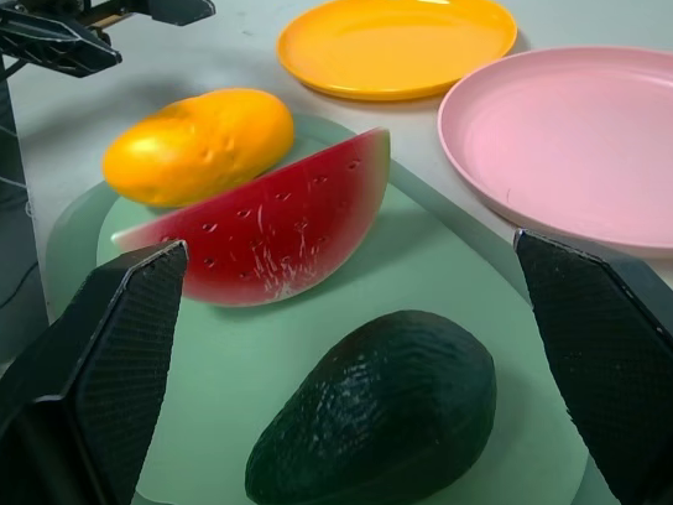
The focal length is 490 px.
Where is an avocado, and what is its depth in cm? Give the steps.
Location: (381, 421)
Endpoints: (308, 374), (448, 486)
Size in pixels = √((448 − 308)² + (486 − 374)²) = 179 px
Physical size ≈ 5.2 cm
Distance from the camera = focal length × physical size ÷ size in pixels = 490 × 5.2 ÷ 179 = 14.2 cm
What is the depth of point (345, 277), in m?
0.231
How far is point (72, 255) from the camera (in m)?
0.271
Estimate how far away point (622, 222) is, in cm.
22.6
